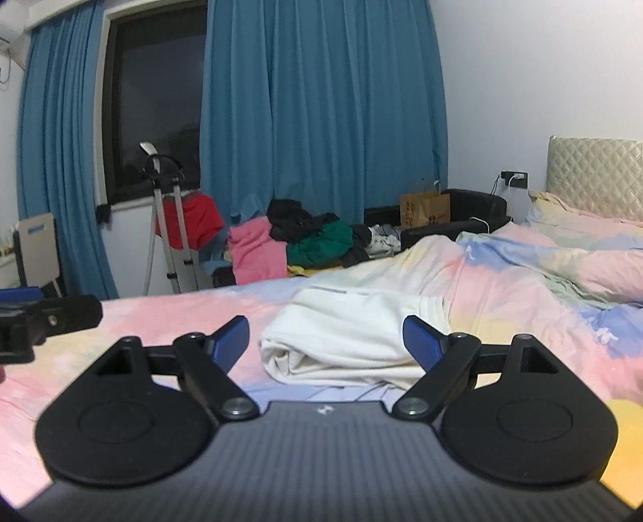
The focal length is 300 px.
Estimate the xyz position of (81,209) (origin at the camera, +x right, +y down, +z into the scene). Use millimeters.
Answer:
(-1588, -278, 1424)

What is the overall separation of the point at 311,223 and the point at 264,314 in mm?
895

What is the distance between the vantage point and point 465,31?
1396mm

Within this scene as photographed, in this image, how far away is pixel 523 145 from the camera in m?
1.30

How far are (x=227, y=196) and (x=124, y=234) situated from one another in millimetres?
795

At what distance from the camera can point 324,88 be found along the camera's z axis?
158.9 centimetres

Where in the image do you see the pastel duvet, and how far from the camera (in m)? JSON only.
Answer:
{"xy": [523, 297], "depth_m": 0.609}

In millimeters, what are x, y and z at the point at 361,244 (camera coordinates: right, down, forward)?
(152, -36, 1349)

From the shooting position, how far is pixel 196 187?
1.61 m

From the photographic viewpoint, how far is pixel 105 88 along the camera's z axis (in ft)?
4.68

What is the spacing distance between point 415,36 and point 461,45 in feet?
1.05

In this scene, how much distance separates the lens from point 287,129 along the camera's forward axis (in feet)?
5.41

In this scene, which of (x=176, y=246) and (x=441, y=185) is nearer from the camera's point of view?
(x=176, y=246)

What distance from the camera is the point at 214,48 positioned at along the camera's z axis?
4.543ft

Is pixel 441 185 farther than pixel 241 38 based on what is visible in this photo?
Yes

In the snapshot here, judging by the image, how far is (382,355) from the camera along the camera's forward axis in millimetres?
459

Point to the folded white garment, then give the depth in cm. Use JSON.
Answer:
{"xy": [354, 341], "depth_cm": 49.0}

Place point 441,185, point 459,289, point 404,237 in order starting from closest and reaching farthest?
point 459,289
point 404,237
point 441,185

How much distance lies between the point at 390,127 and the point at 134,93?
1.78 meters
